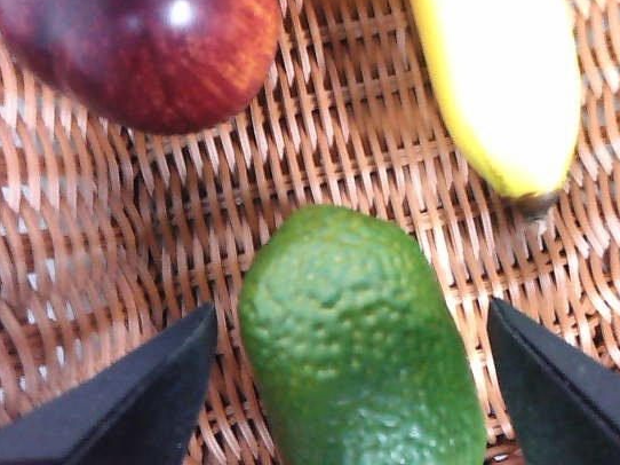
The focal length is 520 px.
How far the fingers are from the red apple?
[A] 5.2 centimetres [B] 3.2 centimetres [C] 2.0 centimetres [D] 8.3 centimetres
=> D
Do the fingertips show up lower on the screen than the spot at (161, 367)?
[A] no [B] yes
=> A
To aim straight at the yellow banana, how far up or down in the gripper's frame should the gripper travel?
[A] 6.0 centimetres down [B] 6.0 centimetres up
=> B
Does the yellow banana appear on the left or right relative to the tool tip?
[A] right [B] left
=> A
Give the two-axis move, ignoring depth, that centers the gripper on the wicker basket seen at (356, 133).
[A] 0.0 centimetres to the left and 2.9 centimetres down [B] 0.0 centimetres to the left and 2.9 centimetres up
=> B
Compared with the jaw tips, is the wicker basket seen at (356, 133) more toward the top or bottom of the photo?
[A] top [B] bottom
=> A
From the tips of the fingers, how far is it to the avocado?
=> 1.4 centimetres
